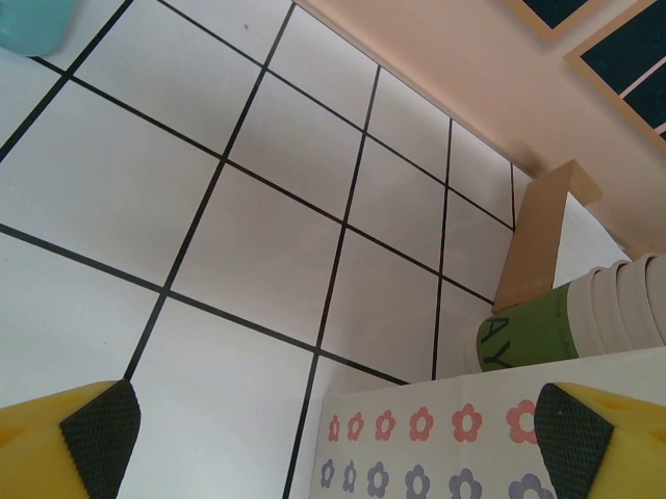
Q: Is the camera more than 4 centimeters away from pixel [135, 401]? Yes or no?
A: Yes.
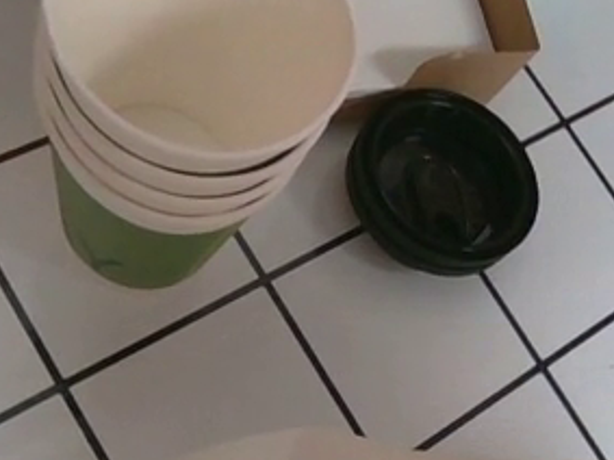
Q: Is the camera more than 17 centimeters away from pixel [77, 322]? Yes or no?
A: Yes.
